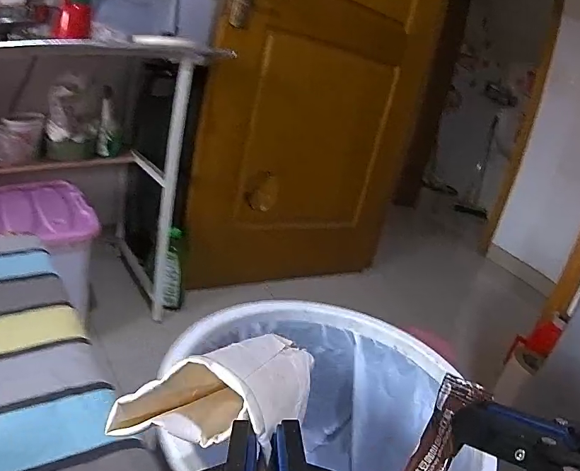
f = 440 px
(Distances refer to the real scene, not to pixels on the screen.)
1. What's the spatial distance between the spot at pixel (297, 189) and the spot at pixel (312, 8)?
0.58 metres
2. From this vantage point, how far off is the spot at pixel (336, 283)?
1.62 metres
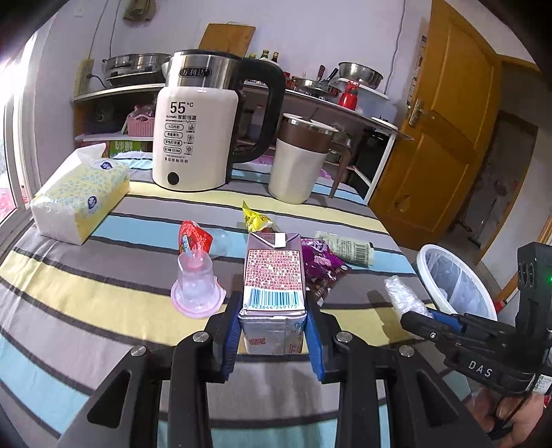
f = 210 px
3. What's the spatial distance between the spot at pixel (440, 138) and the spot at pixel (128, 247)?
1.50 metres
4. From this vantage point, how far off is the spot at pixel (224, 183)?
0.35 metres
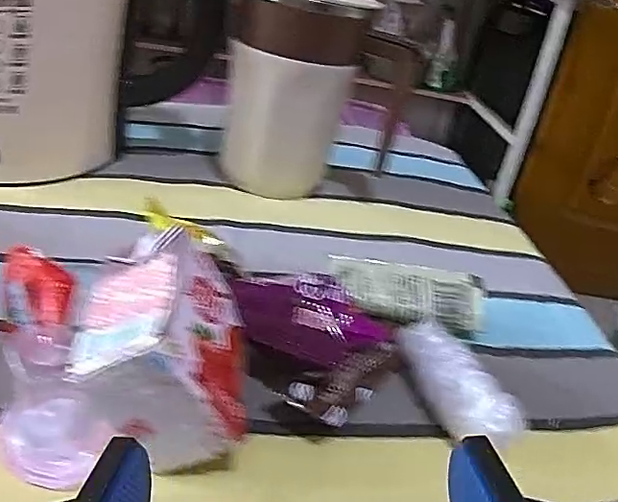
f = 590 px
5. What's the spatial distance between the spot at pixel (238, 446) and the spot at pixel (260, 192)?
0.21 metres
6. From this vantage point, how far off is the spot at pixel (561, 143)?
1.24 metres
